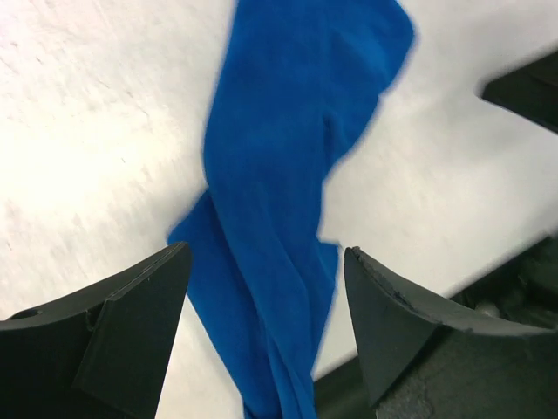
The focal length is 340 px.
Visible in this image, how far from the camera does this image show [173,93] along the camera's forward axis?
0.27 metres

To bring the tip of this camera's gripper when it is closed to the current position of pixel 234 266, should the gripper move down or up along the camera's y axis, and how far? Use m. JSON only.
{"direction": "down", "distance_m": 0.029}

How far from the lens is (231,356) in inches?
12.21

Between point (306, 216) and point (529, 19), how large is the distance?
0.32 meters

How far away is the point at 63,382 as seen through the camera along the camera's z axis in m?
0.06

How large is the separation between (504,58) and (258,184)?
0.29m

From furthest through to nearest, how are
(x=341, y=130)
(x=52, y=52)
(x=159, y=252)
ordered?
1. (x=341, y=130)
2. (x=52, y=52)
3. (x=159, y=252)

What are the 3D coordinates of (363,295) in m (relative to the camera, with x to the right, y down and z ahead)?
(0.029, 0.027, 0.115)

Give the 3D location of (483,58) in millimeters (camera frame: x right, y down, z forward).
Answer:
(211, -159, 346)

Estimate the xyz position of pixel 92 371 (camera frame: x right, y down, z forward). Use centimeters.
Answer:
(-4.0, 3.4, 7.4)

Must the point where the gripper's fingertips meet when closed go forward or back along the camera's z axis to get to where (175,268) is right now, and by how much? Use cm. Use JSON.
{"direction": "back", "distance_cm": 2.0}

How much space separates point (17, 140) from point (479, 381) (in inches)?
11.97

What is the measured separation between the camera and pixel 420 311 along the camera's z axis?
79mm

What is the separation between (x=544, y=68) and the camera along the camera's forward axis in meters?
0.21

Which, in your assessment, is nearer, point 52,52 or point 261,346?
point 52,52

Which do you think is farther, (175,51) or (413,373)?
(175,51)

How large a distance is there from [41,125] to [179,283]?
199mm

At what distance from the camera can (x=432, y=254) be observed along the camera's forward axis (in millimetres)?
364

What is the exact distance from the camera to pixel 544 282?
15.00 inches

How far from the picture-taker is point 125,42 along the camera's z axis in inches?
10.12

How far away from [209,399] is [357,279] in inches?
10.31

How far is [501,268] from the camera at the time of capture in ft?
1.29

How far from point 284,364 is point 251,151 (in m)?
0.20

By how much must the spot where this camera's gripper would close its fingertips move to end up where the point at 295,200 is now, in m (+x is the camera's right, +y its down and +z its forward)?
(0.021, -0.028, 0.149)

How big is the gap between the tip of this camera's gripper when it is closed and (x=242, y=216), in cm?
14.0

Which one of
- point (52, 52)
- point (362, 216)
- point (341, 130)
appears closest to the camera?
point (52, 52)

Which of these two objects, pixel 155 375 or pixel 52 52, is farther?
pixel 52 52
